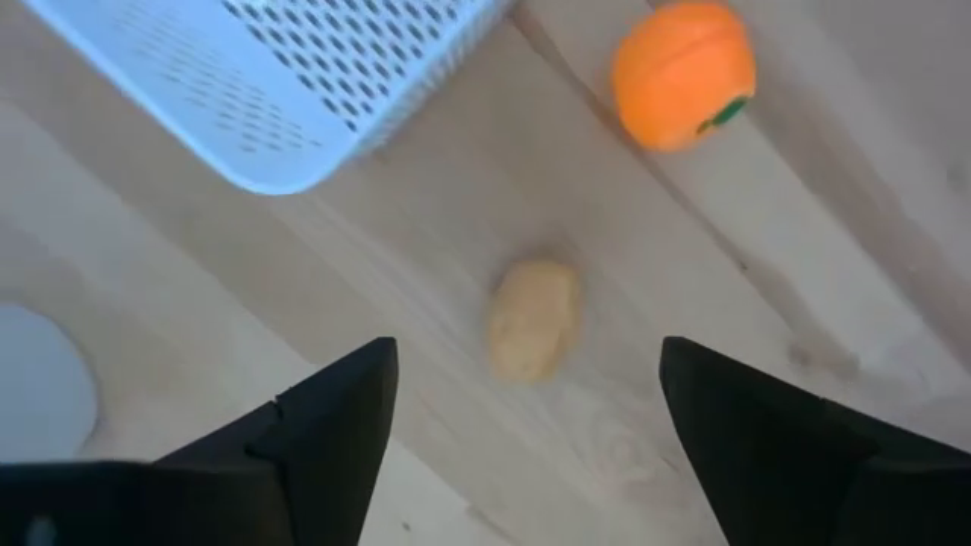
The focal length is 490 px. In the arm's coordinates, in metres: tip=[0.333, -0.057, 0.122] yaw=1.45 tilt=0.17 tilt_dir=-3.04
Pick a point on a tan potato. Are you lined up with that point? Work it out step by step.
Tan potato: pixel (534, 320)
Spot straight below the gripper: (522, 273)
Gap right in the image ~ 0.005 m
Gap up in the image ~ -0.019 m
Image right, in the arm's axes = (cos(yaw), sin(yaw)) = (cos(1.45), sin(1.45)) = (0.121, 0.993)
Image up, in the arm's axes = (-sin(yaw), cos(yaw)) = (-0.993, 0.121)
Move = gap right * image right + gap up * image up = 0.005 * (0.121, 0.993) + (-0.019) * (-0.993, 0.121) = (0.019, 0.003) m
New position = tip + move = (0.333, -0.057) + (0.019, 0.003) = (0.352, -0.054) m
Length of the move = sqrt(0.019**2 + 0.003**2) = 0.019 m
Lined up (within 0.02 m)? 0.019 < 0.02, so yes
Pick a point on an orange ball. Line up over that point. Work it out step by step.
Orange ball: pixel (686, 61)
Spot straight below the gripper: (522, 273)
Gap right in the image ~ 0.056 m
Gap up in the image ~ 0.083 m
Image right, in the arm's axes = (cos(yaw), sin(yaw)) = (cos(1.45), sin(1.45)) = (0.121, 0.993)
Image up, in the arm's axes = (-sin(yaw), cos(yaw)) = (-0.993, 0.121)
Move = gap right * image right + gap up * image up = 0.056 * (0.121, 0.993) + 0.083 * (-0.993, 0.121) = (-0.076, 0.066) m
New position = tip + move = (0.333, -0.057) + (-0.076, 0.066) = (0.257, 0.009) m
Length of the move = sqrt((-0.076)**2 + 0.066**2) = 0.101 m
Already lined up (within 0.02 m)? 0.101 >= 0.02, so no
